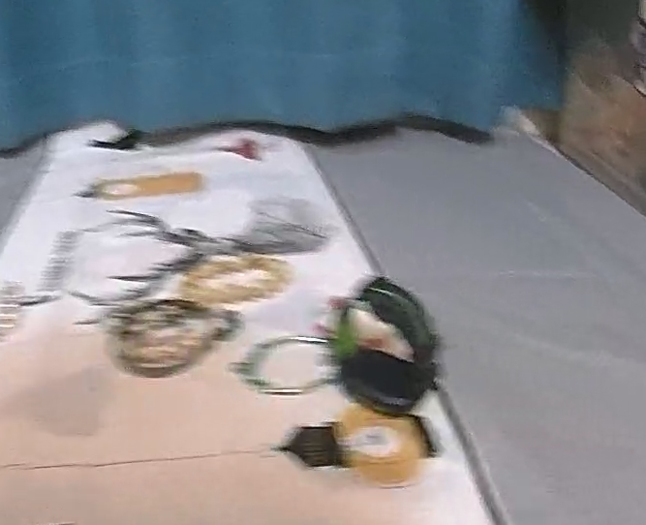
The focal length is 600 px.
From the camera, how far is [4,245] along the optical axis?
493 millimetres

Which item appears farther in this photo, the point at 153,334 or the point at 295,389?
the point at 153,334

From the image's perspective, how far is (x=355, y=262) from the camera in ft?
1.529

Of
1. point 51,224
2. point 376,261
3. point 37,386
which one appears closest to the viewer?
point 37,386

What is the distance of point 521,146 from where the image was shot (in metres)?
0.798

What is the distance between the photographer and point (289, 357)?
1.178ft

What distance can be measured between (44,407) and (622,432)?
1.125ft

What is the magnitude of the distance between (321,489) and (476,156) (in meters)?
0.561

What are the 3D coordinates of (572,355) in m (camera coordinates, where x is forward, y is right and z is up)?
(0.379, 0.171, -0.054)

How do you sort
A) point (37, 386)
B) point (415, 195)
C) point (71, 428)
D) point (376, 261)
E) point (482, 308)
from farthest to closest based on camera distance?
point (415, 195), point (376, 261), point (482, 308), point (37, 386), point (71, 428)

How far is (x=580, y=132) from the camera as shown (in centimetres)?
74.8

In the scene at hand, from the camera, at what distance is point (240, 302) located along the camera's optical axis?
41.1cm

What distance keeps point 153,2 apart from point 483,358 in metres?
0.525

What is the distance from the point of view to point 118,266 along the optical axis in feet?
1.491

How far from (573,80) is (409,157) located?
0.278 m

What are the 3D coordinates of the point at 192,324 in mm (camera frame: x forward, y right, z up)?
(385, -86, -40)

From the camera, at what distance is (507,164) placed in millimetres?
720

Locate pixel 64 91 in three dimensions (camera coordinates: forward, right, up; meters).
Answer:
(0.715, -0.322, 0.242)

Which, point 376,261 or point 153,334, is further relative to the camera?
point 376,261

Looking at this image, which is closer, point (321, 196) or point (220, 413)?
point (220, 413)

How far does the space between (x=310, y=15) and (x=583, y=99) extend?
36.2cm

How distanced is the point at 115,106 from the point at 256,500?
0.602 m

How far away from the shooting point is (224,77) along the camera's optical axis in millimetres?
690
